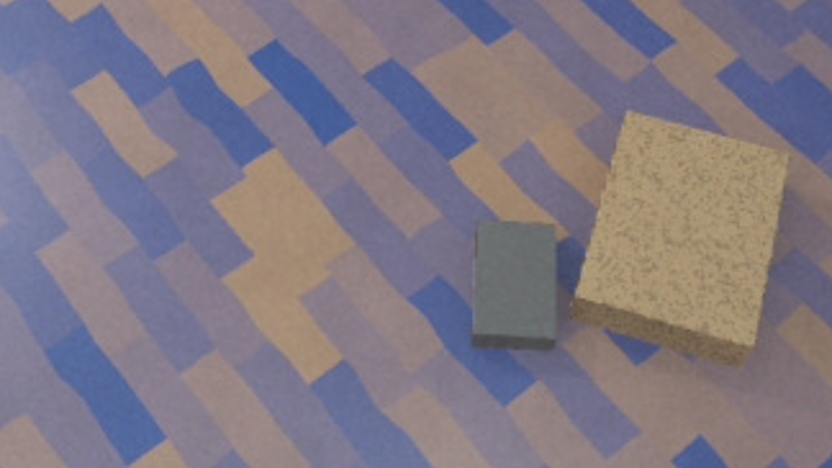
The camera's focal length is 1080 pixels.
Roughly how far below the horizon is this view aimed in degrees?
About 63 deg.
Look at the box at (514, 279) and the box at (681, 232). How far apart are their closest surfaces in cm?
About 0.9 centimetres.
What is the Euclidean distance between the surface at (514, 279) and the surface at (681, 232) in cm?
About 10.7 centimetres.
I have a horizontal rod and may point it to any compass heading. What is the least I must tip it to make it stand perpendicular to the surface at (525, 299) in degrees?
About 90 deg.
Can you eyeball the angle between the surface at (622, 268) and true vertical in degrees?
About 90 deg.
